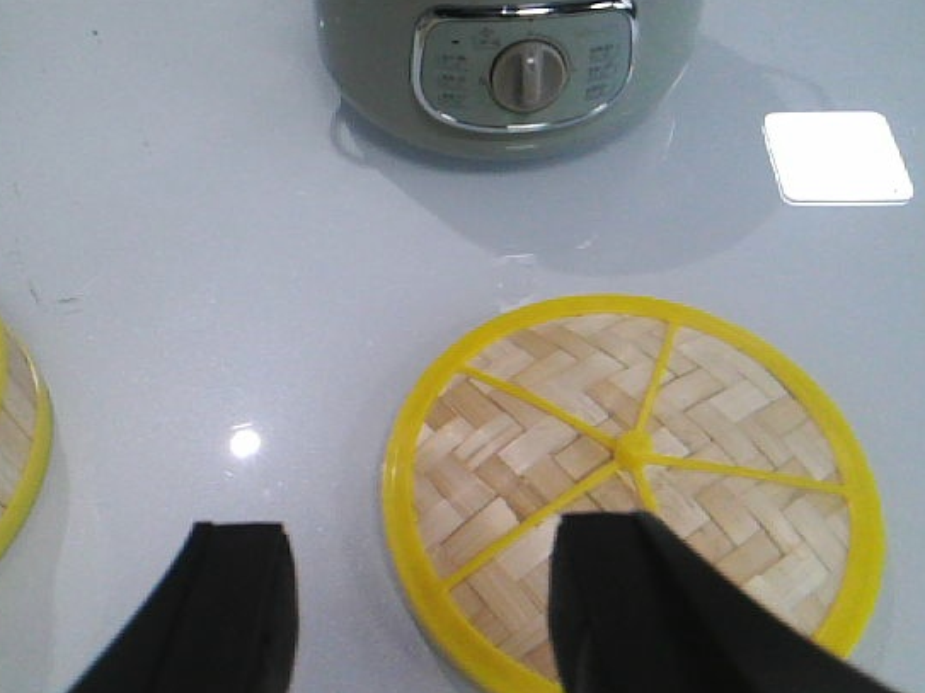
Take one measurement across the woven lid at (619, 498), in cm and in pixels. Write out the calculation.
True size ≈ 21.8 cm
Opposite edges: (395, 560), (852, 435)
Size in pixels = √((852 - 395)² + (560 - 435)²) = 474 px
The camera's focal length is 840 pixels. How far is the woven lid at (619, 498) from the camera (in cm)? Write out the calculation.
Depth = focal length × true size / size in pixels = 840 × 21.8 / 474 = 38.6 cm
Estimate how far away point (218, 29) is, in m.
0.634
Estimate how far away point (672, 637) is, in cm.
8.4
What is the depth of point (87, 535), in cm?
40.0
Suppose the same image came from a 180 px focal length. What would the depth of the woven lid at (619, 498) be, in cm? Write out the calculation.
Depth = focal length × true size / size in pixels = 180 × 21.8 / 474 = 8.3 cm
